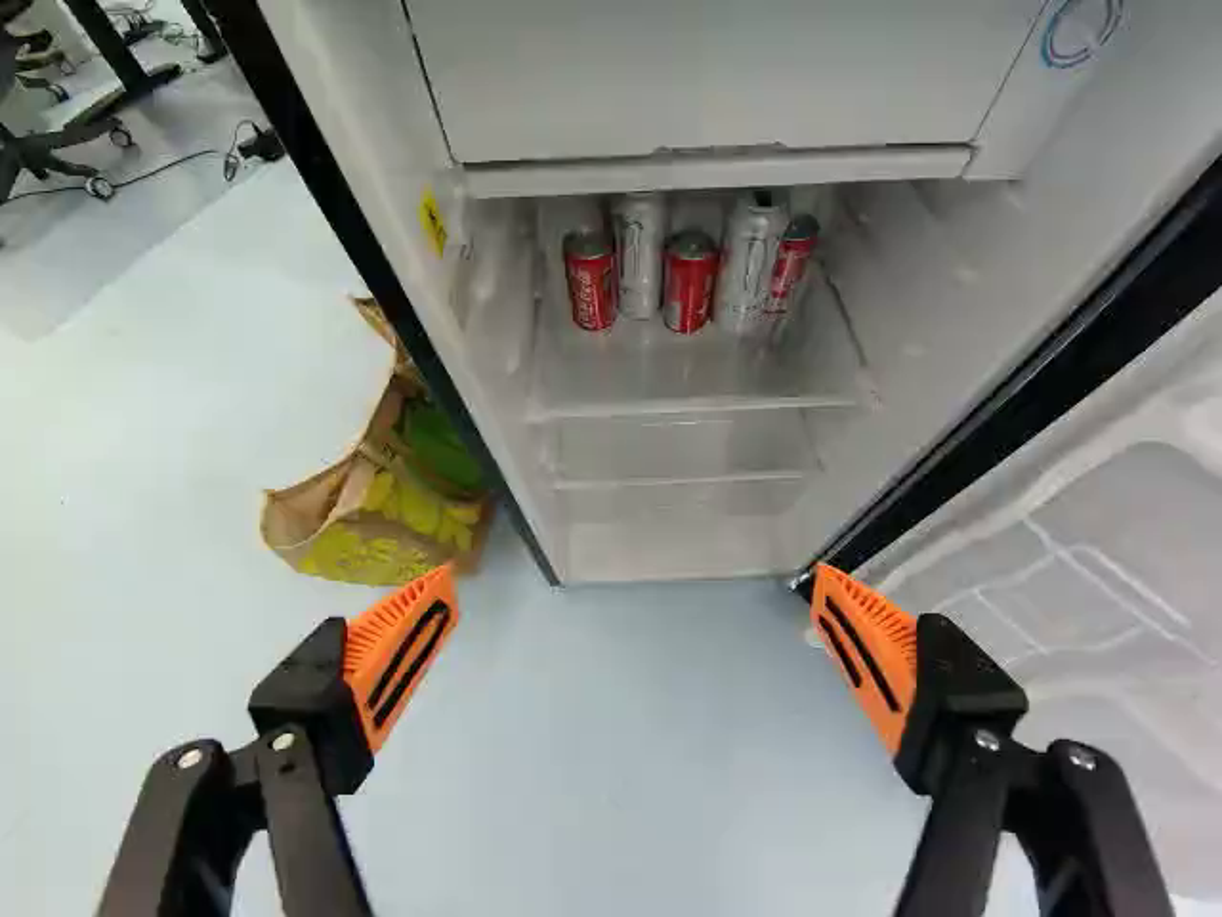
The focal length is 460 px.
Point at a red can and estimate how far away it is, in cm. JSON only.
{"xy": [690, 249], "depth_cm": 48.3}
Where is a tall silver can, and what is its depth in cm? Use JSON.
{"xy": [757, 220], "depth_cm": 43.6}
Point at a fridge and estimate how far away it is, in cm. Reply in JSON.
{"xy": [974, 428], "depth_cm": 39.3}
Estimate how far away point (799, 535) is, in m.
0.764
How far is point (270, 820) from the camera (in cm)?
8.7
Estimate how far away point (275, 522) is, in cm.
57.9
